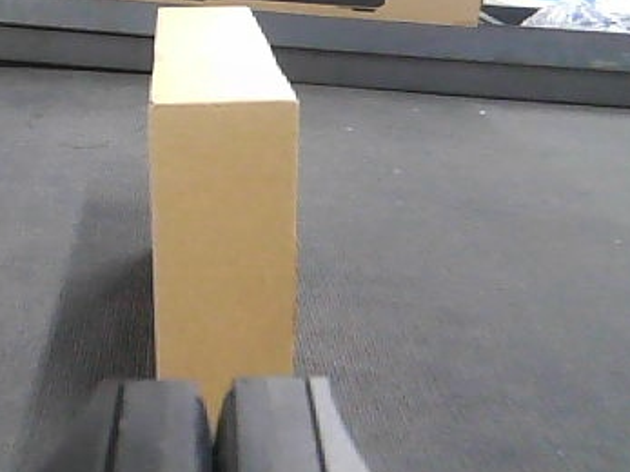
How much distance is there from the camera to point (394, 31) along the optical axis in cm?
101.3

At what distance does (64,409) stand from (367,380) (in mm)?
153

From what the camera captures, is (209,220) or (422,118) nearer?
(209,220)

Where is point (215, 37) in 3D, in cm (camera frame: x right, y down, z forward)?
(-4.7, -9.5, 42.1)

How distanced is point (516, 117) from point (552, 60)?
0.349ft

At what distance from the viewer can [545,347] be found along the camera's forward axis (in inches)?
20.42

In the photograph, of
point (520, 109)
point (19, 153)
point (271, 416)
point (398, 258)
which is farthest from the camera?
point (520, 109)

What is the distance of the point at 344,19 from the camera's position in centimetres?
100.1

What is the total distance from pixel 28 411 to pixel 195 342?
9.9cm

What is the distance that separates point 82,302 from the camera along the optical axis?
0.483 meters

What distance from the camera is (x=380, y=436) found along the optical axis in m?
0.416

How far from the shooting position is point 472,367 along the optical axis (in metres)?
0.488

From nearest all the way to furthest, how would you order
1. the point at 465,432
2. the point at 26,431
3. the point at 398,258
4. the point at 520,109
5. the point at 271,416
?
the point at 271,416
the point at 26,431
the point at 465,432
the point at 398,258
the point at 520,109

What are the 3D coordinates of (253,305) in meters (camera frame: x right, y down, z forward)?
(-0.023, 0.026, 0.335)

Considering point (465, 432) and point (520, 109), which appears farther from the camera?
point (520, 109)

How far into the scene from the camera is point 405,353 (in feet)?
1.607

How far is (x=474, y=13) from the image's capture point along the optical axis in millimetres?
1065

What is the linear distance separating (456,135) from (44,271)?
49.9 centimetres

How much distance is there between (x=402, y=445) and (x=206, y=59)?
19.1cm

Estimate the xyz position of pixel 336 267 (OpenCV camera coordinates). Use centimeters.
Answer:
(1.3, 2.0, 57.8)

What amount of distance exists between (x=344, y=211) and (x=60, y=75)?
43.6 cm

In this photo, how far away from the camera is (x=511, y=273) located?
609 millimetres

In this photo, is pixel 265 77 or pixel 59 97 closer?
pixel 265 77
